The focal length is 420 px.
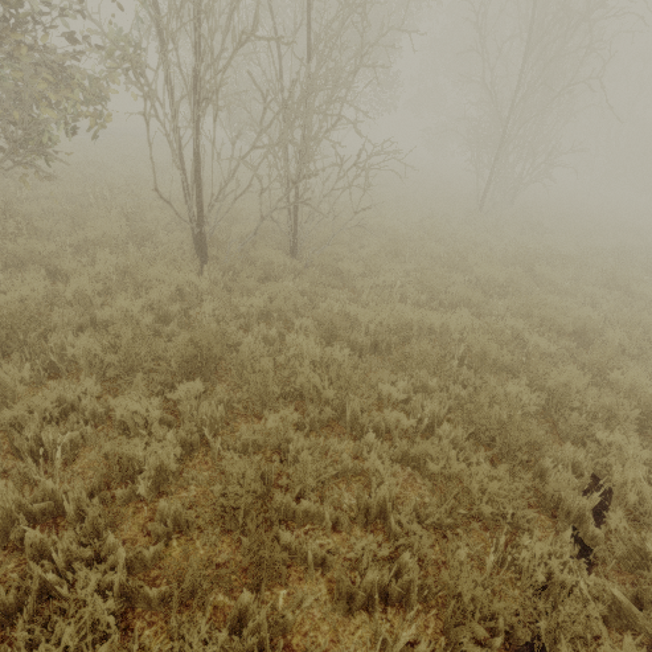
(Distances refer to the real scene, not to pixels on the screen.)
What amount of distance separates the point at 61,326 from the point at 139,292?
148 cm

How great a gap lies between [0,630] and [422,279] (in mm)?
7341

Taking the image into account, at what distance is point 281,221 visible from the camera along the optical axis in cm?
1145

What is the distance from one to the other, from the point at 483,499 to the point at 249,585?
187cm

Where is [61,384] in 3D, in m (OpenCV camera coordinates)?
(-2.67, 0.60, 4.37)

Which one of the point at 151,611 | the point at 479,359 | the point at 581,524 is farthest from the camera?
the point at 479,359

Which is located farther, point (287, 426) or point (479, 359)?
point (479, 359)

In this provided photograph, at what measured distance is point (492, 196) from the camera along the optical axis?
66.3 feet

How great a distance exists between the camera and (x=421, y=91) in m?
34.9

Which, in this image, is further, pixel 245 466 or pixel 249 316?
pixel 249 316

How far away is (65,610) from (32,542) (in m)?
0.67

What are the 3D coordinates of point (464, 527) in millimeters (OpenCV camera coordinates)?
(1166, 1688, 3430)

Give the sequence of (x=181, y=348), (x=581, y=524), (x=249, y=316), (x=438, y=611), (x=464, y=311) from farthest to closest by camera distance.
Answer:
(x=464, y=311)
(x=249, y=316)
(x=181, y=348)
(x=581, y=524)
(x=438, y=611)

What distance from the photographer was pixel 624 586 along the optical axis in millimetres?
3206

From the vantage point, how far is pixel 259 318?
677cm

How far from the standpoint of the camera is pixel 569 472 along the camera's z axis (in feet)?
12.7

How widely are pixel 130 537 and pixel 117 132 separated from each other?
27.4 m

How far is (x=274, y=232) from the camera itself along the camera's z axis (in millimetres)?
11405

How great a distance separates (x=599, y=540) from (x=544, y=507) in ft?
1.61

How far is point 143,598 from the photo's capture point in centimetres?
270

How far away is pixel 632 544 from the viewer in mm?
3288
